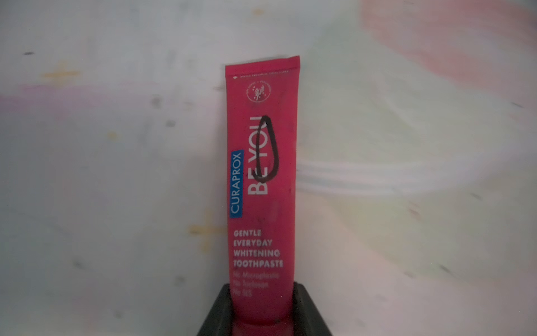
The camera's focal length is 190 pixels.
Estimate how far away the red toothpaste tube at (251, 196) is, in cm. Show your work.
True size: about 3.2 cm
Endpoints: (227, 196), (295, 196)
Size in the image = 295 - 227 = 68 px
Depth = focal length * true size / size in the image = 190 * 3.2 / 68 = 8.9 cm
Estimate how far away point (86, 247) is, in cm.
10.8
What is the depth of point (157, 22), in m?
0.128
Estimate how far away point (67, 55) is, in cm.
12.4
